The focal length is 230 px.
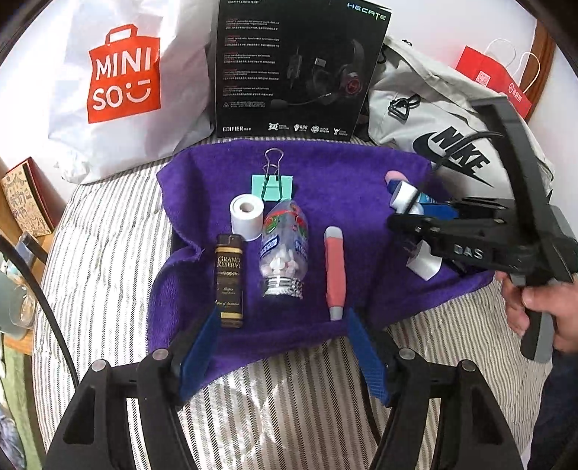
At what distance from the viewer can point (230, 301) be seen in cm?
15.9

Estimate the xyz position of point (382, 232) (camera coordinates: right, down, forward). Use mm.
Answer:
(101, -4, 233)

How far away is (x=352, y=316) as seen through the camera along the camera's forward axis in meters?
0.105

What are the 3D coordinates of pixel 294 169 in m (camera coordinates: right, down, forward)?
(0.007, -0.077, 0.264)

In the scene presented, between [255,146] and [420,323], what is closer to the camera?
[420,323]

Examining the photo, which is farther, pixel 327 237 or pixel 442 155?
pixel 442 155

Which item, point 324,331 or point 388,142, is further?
point 388,142

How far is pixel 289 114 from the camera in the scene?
291 millimetres

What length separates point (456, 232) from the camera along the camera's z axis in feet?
0.406

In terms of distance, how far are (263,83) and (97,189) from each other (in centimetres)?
25.9

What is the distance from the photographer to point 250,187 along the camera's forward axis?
0.788ft

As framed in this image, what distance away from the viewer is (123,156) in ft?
0.685

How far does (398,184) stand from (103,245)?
0.351m

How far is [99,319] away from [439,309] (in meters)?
0.334

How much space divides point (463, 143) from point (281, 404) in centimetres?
38.6

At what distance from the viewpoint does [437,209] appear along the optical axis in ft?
0.635

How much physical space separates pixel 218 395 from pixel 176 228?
130mm

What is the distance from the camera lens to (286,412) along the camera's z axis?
0.129 m

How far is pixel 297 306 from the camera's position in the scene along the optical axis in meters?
0.173

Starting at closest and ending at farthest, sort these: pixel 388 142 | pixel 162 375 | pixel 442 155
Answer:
pixel 162 375 < pixel 442 155 < pixel 388 142

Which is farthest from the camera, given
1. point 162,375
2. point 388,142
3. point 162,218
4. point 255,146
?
point 388,142

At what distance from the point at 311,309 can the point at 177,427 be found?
0.141 meters

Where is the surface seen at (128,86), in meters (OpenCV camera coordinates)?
(-0.151, -0.146, 0.143)
